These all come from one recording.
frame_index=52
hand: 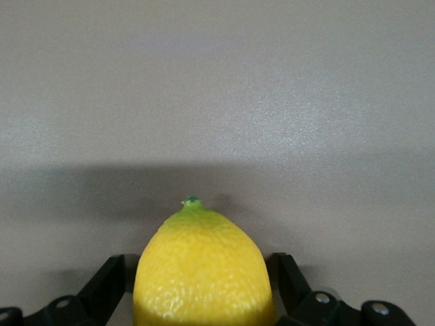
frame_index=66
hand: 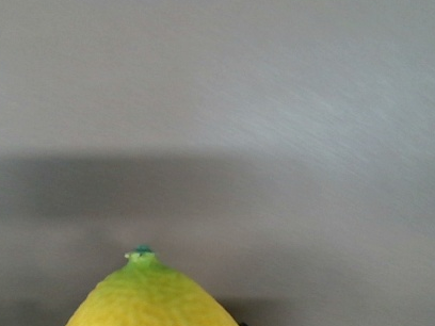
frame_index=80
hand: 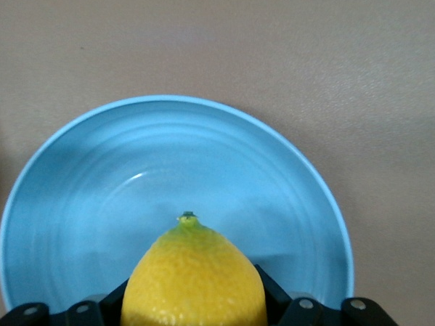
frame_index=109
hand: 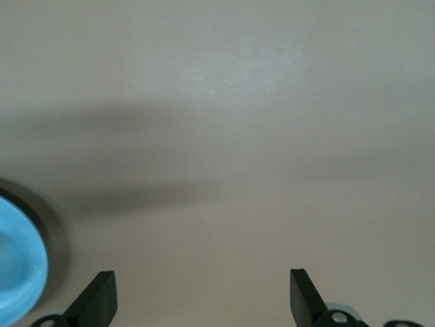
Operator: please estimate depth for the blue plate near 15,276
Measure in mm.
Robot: roughly 373 mm
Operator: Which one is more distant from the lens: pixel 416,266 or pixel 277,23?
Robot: pixel 416,266
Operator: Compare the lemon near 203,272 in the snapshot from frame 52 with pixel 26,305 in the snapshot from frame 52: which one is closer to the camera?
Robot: the lemon near 203,272 in the snapshot from frame 52
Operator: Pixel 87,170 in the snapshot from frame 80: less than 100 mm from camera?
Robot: no
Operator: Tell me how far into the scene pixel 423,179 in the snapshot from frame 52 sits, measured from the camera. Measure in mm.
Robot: roughly 147 mm
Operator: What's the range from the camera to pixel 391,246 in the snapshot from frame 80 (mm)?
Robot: roughly 166 mm
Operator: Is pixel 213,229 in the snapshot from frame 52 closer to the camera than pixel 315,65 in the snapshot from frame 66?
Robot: yes
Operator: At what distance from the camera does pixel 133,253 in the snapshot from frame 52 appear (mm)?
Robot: roughly 149 mm
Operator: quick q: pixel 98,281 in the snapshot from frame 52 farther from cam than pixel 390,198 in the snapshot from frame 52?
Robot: no
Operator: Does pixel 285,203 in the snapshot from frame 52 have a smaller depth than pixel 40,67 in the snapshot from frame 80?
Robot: yes
